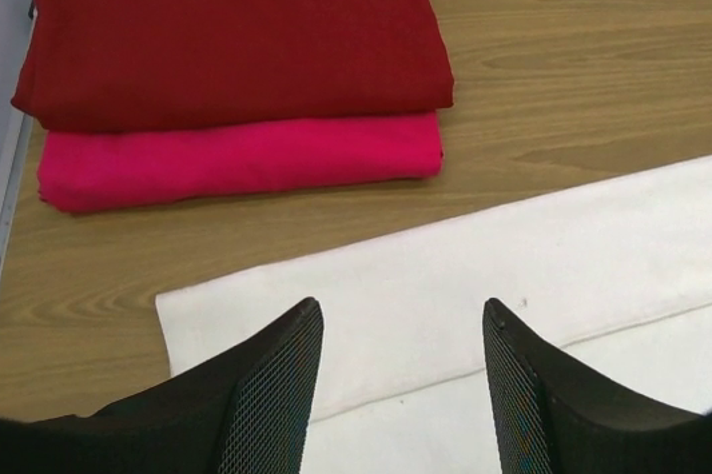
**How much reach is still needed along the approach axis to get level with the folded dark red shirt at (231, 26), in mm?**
269

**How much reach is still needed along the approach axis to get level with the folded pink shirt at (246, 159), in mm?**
186

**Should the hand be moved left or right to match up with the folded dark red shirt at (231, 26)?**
left

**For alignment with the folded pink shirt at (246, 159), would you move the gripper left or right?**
left

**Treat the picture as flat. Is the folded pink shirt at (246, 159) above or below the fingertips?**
above

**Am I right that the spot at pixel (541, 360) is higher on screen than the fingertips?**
no

